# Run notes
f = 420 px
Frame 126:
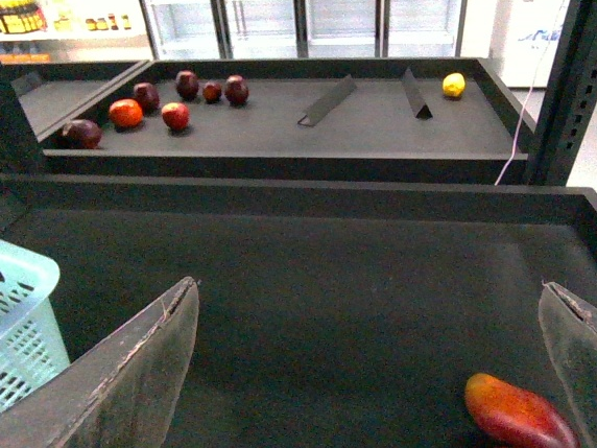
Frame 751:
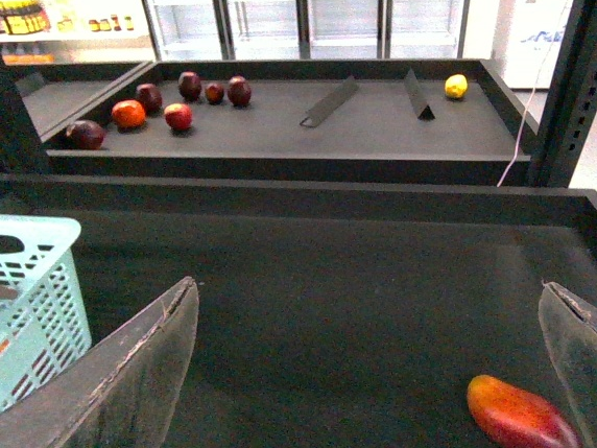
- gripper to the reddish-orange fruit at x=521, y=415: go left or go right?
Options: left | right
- right
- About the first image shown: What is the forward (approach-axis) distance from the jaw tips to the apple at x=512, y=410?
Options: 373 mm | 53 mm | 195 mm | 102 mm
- 195 mm
